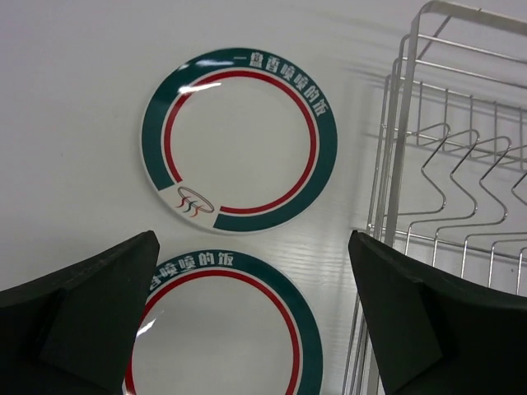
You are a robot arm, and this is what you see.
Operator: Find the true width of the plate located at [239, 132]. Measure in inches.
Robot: Edge to edge, the plate located at [239, 132] spans 7.8 inches.
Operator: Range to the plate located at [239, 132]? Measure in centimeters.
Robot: The depth of the plate located at [239, 132] is 34.4 centimeters.
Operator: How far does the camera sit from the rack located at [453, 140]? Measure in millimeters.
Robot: In camera coordinates, the rack located at [453, 140] has a depth of 370 millimeters.
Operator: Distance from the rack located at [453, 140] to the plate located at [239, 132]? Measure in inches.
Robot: The segment joining the plate located at [239, 132] and the rack located at [453, 140] has a length of 9.7 inches.
